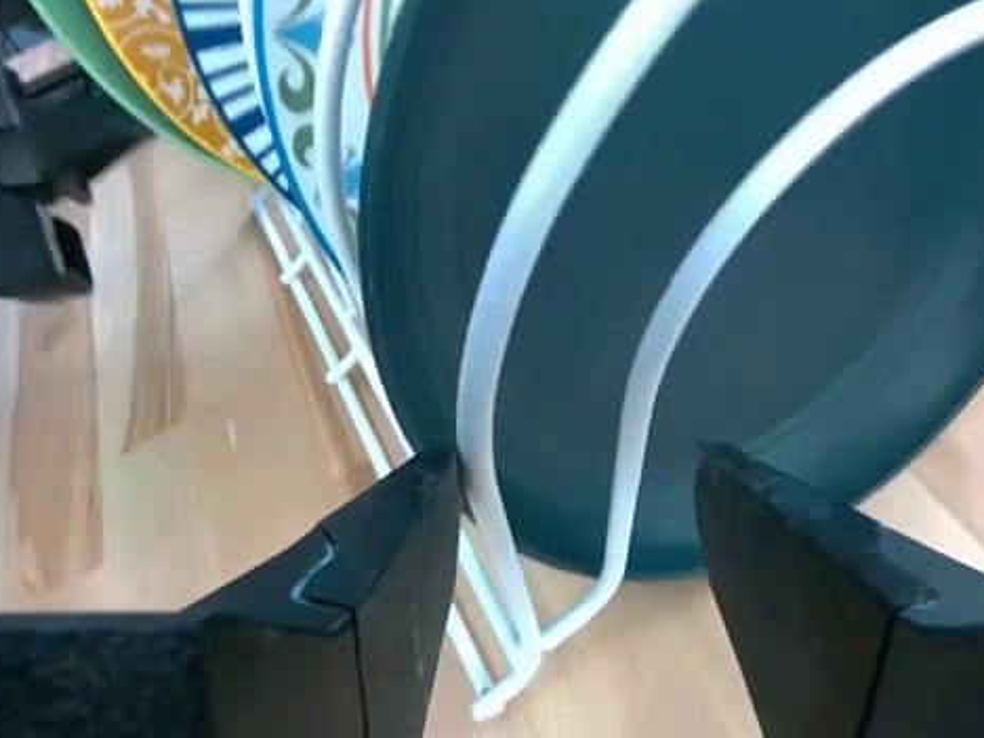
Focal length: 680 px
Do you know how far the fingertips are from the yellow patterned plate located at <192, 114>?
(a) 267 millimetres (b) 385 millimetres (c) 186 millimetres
(c)
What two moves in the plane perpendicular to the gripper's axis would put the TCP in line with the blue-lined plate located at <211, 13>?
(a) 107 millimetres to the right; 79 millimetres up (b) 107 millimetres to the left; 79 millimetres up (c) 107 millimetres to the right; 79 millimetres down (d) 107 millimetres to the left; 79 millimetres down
(b)
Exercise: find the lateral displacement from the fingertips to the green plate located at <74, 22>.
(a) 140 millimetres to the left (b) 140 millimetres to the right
(a)
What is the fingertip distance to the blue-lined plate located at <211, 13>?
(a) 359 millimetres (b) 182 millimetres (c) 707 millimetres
(b)
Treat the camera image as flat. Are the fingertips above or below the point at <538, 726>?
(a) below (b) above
(b)
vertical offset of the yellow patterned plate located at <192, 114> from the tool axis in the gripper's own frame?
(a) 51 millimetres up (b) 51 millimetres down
(a)
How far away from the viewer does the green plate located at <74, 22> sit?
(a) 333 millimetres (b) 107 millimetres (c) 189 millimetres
(c)
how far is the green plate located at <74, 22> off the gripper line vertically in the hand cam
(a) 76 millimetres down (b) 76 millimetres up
(b)
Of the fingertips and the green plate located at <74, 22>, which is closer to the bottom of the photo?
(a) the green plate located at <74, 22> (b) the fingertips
(b)
